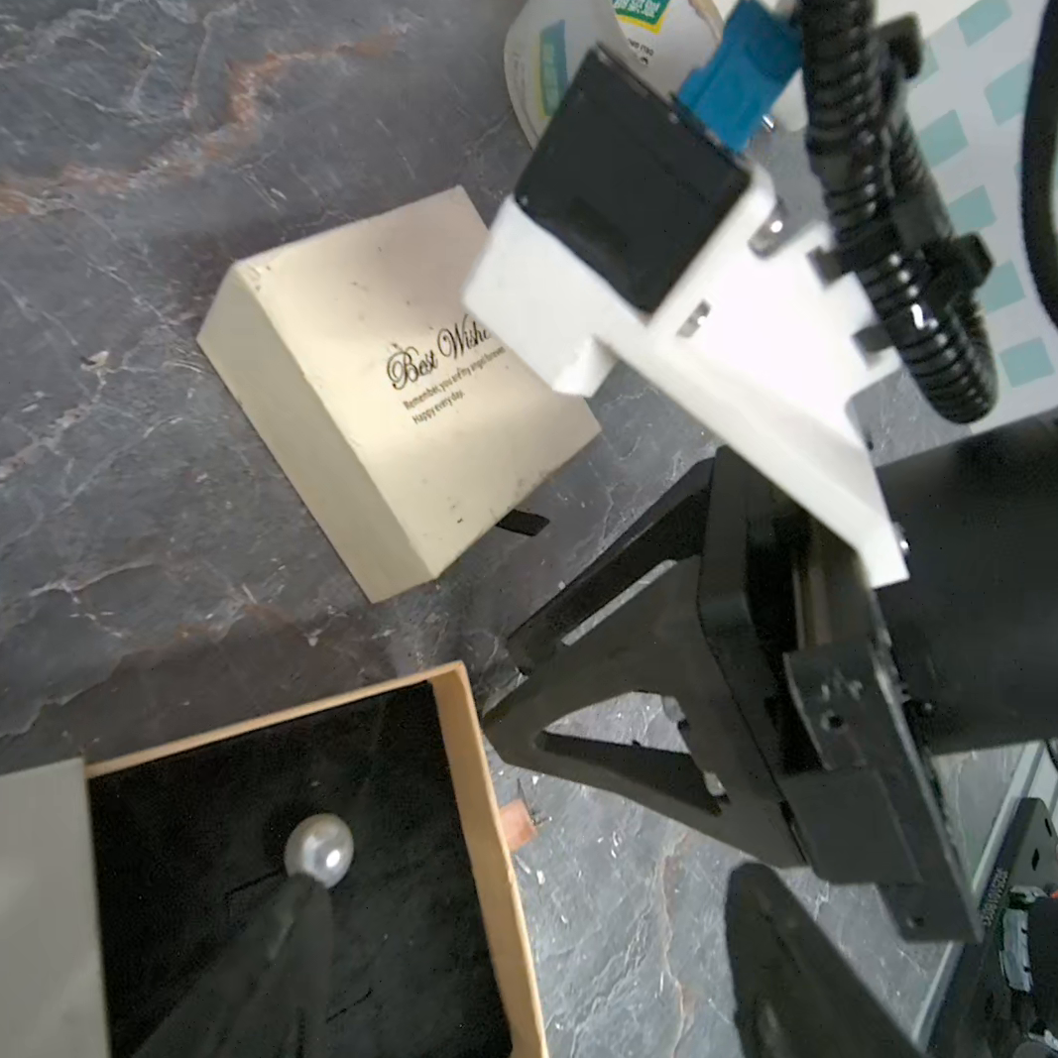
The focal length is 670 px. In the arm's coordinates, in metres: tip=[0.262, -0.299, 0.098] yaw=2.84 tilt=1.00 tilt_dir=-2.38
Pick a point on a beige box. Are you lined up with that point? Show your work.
Beige box: pixel (413, 430)
Going straight down, the gripper lands at: (342, 873)
Error right in the picture ≈ 0.002 m
Error up in the picture ≈ 0.093 m
Picture right, in the arm's axes = (cos(yaw), sin(yaw)) = (cos(2.84), sin(2.84)) = (-0.955, 0.297)
Picture up, in the arm's axes = (-sin(yaw), cos(yaw)) = (-0.297, -0.955)
Move = error right × picture right + error up × picture up = 0.002 × (-0.955, 0.297) + 0.093 × (-0.297, -0.955) = (-0.030, -0.088) m
New position = tip + move = (0.262, -0.299) + (-0.030, -0.088) = (0.232, -0.387) m
Distance to move = √((-0.030)² + (-0.088)²) = 0.093 m
Lined up (within 0.02 m)? 0.093 ≥ 0.02, so no
